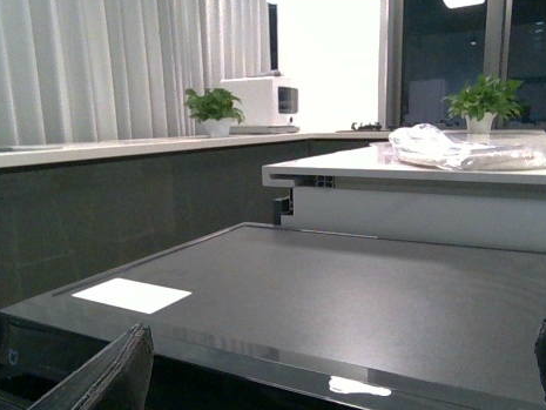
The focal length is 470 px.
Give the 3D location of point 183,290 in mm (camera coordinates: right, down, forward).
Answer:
(-106, 102, 557)

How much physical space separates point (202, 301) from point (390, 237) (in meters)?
0.405

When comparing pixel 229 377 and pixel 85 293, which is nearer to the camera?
pixel 229 377

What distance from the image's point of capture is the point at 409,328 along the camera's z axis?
1.435 ft

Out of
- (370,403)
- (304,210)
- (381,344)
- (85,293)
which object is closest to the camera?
(370,403)

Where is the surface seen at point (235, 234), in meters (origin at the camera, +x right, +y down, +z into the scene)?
(-0.066, 0.053, 0.832)

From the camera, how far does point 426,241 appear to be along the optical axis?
2.465ft

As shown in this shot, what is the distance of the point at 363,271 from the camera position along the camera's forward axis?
0.617 metres

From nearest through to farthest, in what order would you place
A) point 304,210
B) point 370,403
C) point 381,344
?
point 370,403 < point 381,344 < point 304,210

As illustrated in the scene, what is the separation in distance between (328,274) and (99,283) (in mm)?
290

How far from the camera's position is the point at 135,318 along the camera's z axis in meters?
0.469

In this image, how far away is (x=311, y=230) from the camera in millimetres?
845

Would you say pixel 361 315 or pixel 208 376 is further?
pixel 361 315

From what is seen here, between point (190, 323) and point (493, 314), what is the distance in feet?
1.008

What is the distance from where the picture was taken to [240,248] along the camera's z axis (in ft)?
2.427

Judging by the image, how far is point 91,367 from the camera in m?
0.083

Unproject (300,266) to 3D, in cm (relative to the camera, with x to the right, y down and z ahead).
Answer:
(3.8, 8.5, 64.7)

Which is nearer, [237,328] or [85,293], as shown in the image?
[237,328]

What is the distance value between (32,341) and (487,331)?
441 millimetres

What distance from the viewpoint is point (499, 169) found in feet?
2.443

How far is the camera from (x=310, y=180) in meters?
0.868

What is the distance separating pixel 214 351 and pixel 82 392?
32.1cm

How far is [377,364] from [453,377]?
5.9 centimetres
